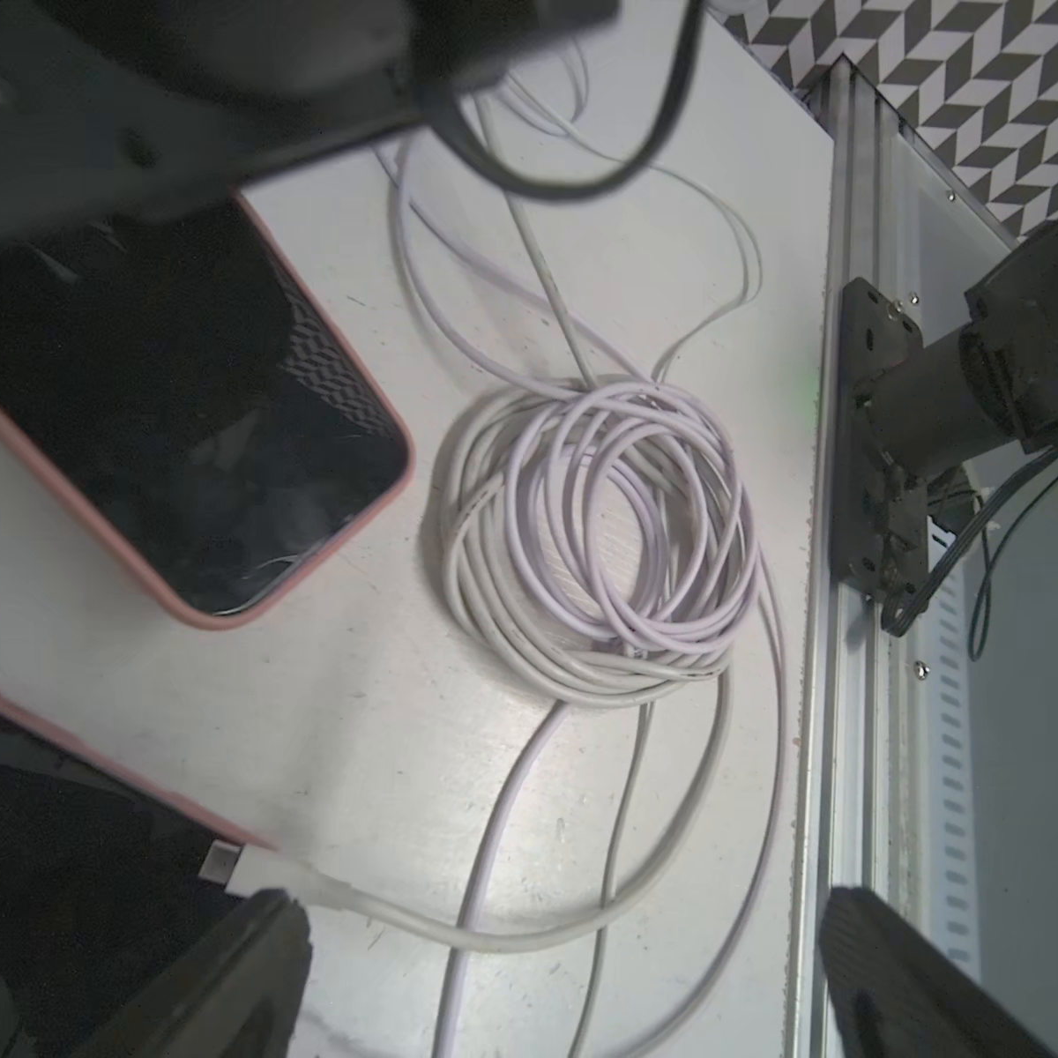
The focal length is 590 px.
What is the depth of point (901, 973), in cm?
7.3
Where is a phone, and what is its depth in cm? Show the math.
Pixel: (142, 350)
Edges: (51, 488), (295, 278)
Span in pixels = sqrt((295 - 51)**2 + (488 - 278)**2) = 322 px
True span ~ 7.0 cm
Distance from the camera = focal length * true span / span in pixels = 590 * 7.0 / 322 = 12.8 cm
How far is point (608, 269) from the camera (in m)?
0.279
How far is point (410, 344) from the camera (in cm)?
22.0
